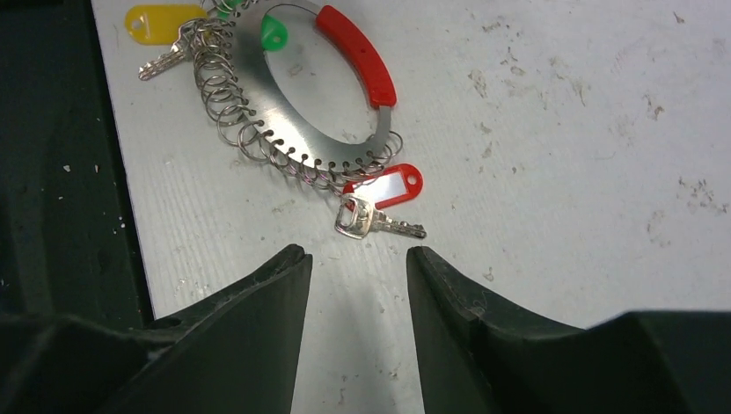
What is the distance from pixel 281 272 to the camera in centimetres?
10.9

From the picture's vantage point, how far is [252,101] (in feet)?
0.729

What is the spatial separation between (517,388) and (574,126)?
0.831 ft

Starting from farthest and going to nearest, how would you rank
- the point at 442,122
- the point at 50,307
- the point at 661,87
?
the point at 661,87, the point at 442,122, the point at 50,307

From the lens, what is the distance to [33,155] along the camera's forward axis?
204 mm

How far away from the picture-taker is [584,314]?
0.223 meters

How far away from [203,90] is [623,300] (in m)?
0.283

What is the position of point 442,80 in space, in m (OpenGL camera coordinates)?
(0.052, 0.085, -0.255)

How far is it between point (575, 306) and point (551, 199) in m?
0.066

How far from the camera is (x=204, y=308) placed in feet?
0.278

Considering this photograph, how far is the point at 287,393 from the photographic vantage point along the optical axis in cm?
11.0

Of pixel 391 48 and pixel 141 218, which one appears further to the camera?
pixel 391 48

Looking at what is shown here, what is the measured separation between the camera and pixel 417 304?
4.84 inches

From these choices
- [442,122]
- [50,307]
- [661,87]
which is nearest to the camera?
[50,307]

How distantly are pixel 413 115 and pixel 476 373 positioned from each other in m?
0.202

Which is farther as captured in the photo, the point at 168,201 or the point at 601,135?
the point at 601,135

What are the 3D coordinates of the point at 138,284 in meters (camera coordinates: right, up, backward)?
(-0.116, -0.040, -0.194)

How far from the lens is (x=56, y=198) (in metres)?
0.200

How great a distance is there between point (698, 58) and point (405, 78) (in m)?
0.238

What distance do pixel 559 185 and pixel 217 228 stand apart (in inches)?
8.27

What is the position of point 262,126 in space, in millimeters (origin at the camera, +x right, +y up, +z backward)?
(-59, 46, -218)

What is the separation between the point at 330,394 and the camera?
0.631 ft
